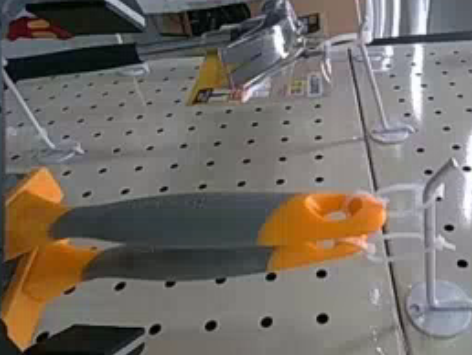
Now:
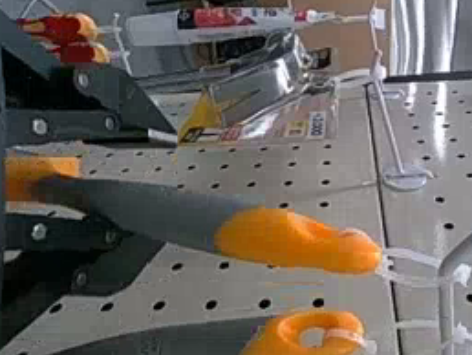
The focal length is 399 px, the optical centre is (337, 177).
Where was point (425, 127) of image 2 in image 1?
[405, 86]
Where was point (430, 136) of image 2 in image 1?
[410, 95]
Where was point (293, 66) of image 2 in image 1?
[288, 32]
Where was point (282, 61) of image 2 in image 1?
[278, 26]
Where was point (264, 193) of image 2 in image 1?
[263, 148]
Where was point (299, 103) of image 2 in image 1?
[294, 66]
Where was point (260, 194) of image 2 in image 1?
[260, 150]
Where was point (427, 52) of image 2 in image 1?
[403, 14]
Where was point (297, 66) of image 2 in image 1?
[291, 32]
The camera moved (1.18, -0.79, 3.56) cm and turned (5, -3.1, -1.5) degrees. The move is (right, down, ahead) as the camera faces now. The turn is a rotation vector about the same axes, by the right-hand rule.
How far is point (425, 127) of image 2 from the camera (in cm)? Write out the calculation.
In image 1: (405, 86)
Lens distortion: small
Corrected for the turn = (405, 86) rotated by (-5, 3.1, 1.5) degrees = (428, 123)
Disparity in y = 123 − 127 = -4 px, too small to triangulate
Estimated depth ≈ 37.8 cm
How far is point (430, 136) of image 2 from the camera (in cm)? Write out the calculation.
In image 1: (410, 95)
Lens distortion: small
Corrected for the turn = (410, 95) rotated by (-5, 3.1, 1.5) degrees = (433, 132)
Disparity in y = 132 − 136 = -4 px, too small to triangulate
Estimated depth ≈ 36.3 cm
